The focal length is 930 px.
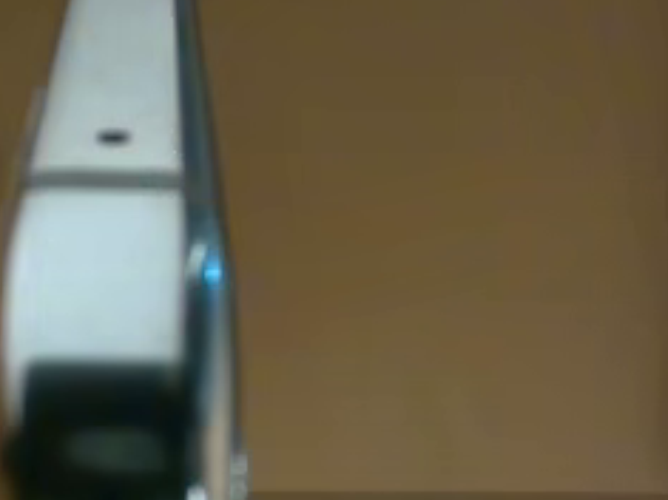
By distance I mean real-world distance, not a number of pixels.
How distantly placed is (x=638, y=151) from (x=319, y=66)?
0.309 metres

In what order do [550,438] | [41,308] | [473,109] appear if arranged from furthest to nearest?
[550,438], [473,109], [41,308]

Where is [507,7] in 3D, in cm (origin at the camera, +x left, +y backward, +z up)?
(-15.1, -90.8, 22.1)

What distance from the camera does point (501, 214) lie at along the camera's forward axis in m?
0.937

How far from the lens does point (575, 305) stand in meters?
0.963

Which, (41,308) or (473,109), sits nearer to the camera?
(41,308)

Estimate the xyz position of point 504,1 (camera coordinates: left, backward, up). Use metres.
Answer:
(-0.149, -0.907, 0.226)

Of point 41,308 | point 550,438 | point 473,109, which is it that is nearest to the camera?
point 41,308

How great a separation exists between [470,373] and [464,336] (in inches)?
1.55

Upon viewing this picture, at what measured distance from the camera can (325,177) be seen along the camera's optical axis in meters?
0.911

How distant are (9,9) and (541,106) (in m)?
0.509

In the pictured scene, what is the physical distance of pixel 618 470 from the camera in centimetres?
100.2

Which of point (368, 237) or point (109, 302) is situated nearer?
point (109, 302)

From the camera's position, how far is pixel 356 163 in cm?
91.3

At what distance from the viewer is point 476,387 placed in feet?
3.171

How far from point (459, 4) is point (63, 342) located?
2.915 feet

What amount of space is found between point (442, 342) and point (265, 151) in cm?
25.8

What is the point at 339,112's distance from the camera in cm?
90.3

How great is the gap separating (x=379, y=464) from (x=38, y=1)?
1.884 feet

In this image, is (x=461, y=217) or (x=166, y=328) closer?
(x=166, y=328)

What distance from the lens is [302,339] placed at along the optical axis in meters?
0.935

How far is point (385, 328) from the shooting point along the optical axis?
94.3cm

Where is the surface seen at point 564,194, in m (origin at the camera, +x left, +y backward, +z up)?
(-0.211, -0.942, 0.051)
